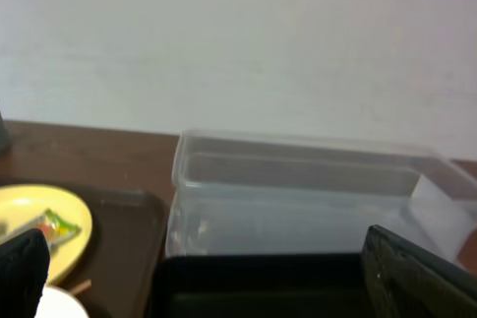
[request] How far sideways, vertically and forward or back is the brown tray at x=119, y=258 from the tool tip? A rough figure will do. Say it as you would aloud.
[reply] Left: nine centimetres, down: eighteen centimetres and forward: eighteen centimetres.
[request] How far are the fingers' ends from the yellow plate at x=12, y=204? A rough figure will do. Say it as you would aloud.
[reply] Thirty-eight centimetres.
